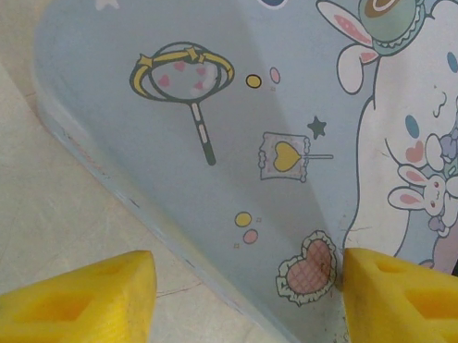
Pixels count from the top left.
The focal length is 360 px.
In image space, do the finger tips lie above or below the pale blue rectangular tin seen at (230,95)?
below
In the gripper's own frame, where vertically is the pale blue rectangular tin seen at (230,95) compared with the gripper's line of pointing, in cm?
4.3 cm up
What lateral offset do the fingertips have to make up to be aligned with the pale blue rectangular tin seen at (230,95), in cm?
0.4 cm to the left
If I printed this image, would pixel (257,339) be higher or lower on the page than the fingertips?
lower
